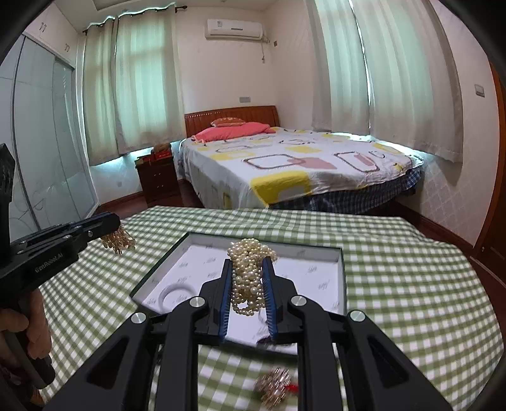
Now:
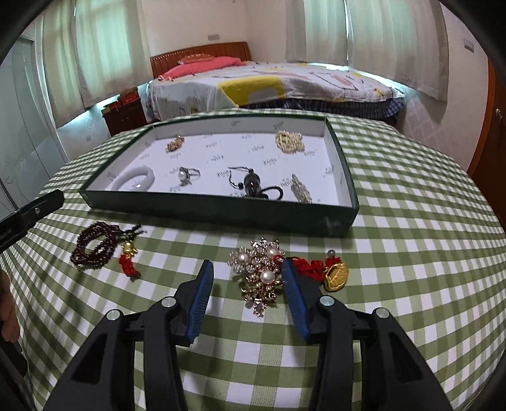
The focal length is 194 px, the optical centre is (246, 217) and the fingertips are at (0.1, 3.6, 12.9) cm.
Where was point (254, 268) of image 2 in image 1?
[269, 388]
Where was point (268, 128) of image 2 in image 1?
[292, 254]
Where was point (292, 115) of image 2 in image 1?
[313, 244]
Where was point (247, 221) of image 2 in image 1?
[269, 351]
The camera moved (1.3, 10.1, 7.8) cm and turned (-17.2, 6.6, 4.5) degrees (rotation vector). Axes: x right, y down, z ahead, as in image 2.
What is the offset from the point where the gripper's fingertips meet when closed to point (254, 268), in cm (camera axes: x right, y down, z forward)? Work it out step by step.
Same point in image 1: (269, 388)
Lens distortion: too large to triangulate
Depth by eye: about 12.6 cm
Right of the camera = (x - centre x) * depth / focal length = (254 - 246) * 12.6 / 194 = 0.5 cm
Down from the camera = (y - centre y) * depth / focal length = (268 - 217) * 12.6 / 194 = 3.3 cm
From the fingertips = (right, down, depth) - fingertips = (0.5, 3.3, 12.6) - (0.1, 3.6, 12.9) = (0.4, -0.3, -0.3) cm
Between the fingers? yes
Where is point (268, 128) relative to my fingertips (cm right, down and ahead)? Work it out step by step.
Same point in image 1: (292, 254)
Lens distortion: too large to triangulate
Depth by eye: about 29.3 cm
Right of the camera: about 3.7 cm
Down from the camera: about -14.5 cm
From the fingertips = (right, down, depth) - fingertips = (3.7, -14.5, 29.3) - (0.1, 3.6, 12.9) = (3.6, -18.1, 16.4) cm
Between the fingers? no
